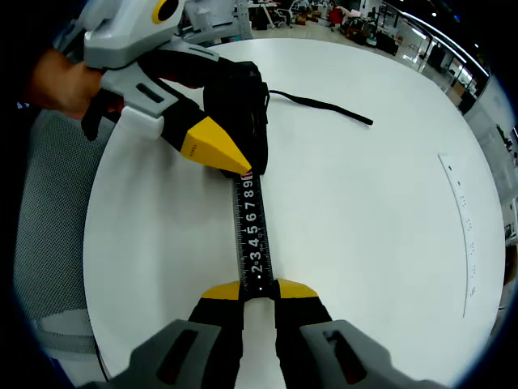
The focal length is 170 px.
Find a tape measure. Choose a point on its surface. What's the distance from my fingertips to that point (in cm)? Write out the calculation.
Where the fingertips would meet: pixel (265, 278), depth: about 12.5 cm
Tape measure: pixel (256, 275), depth: about 10.9 cm
Ahead = object depth - fingertip depth = 10.9 - 12.5 = -1.6 cm
Right of the fingertips: about -0.7 cm
Down from the fingertips: about -1.1 cm
Distance = sqrt(ahead^2 + right^2 + down^2) = sqrt((-1.6)^2 + (-0.7)^2 + (-1.1)^2) = 2.1 cm
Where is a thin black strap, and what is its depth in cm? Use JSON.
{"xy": [301, 100], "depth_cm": 18.5}
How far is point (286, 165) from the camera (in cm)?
15.7
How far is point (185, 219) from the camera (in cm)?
14.4
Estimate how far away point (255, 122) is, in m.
0.11
